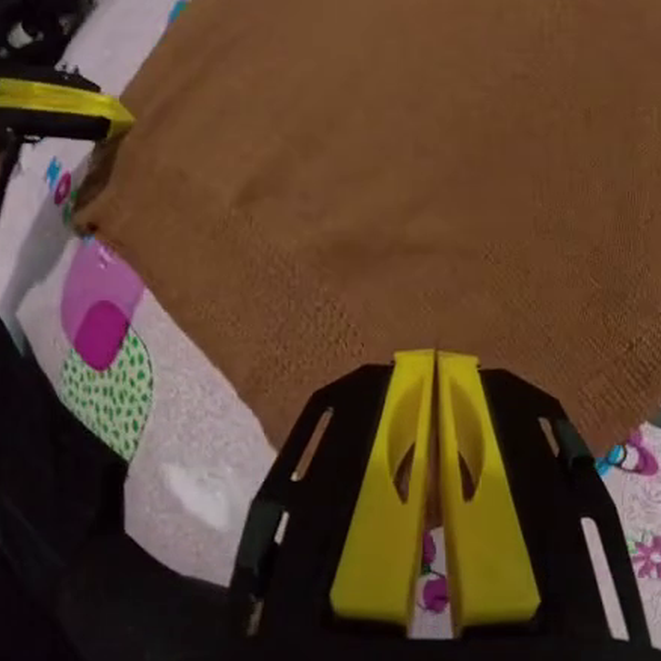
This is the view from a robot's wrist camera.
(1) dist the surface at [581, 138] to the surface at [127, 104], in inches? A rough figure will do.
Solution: 18 inches
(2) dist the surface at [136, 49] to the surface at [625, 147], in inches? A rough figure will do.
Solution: 22 inches
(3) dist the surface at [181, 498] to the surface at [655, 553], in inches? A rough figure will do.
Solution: 13 inches
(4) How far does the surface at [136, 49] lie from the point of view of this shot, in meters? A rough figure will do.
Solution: 0.47 meters
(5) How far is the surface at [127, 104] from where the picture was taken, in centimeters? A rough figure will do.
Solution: 42 centimeters
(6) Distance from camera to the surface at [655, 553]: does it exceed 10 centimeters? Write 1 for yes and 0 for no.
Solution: 1
